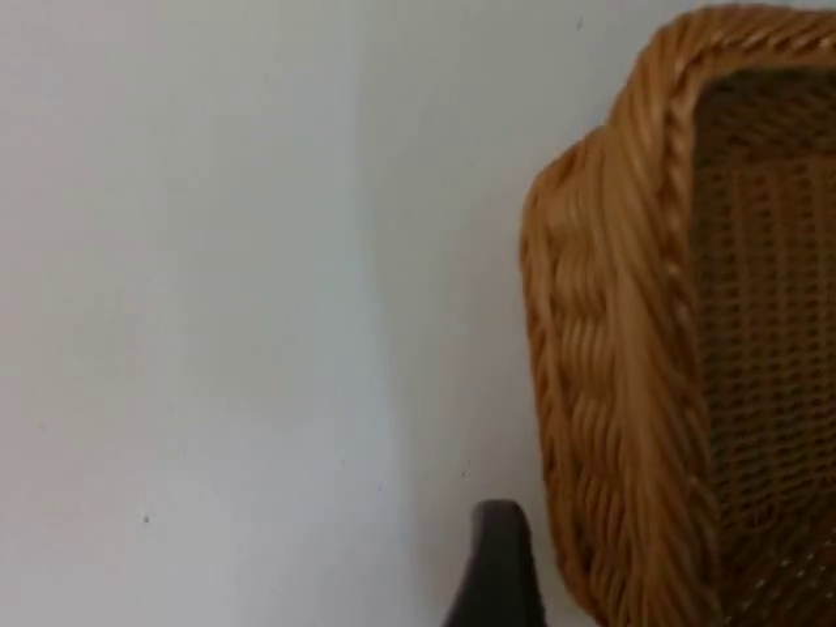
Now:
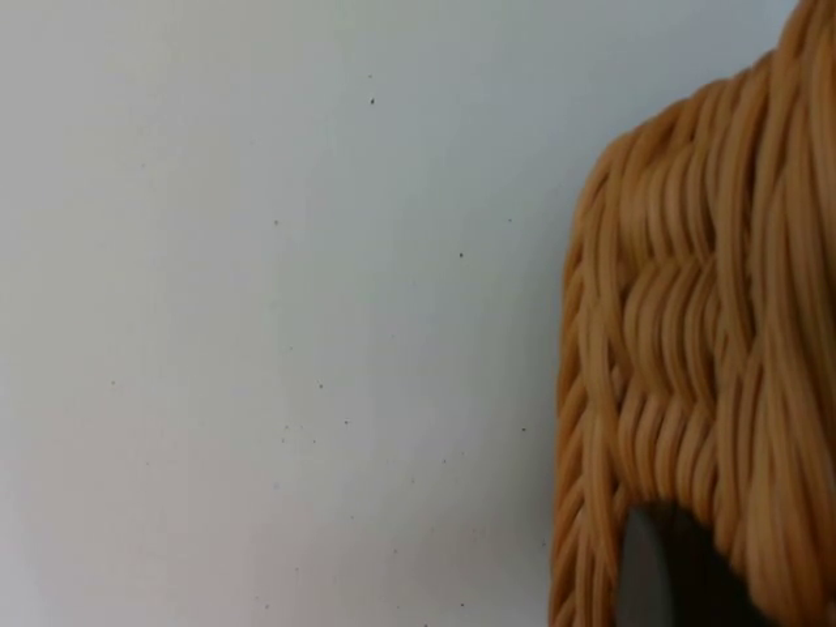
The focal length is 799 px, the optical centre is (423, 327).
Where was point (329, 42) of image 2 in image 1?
out of view
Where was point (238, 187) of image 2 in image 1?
out of view
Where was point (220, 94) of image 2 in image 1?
out of view
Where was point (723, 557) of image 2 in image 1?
on the gripper
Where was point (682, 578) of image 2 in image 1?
on the gripper
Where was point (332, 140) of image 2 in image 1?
out of view
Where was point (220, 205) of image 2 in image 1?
out of view
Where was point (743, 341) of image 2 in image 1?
moved
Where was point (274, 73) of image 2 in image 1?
out of view
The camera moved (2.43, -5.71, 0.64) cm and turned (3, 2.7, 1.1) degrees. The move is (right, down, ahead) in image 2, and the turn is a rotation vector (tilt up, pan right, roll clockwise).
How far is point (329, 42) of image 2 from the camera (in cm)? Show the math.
In image 1: out of view, so can't triangulate
Depth ≈ 20.4 cm
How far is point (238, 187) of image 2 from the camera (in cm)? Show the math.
In image 1: out of view, so can't triangulate
Depth ≈ 19.0 cm
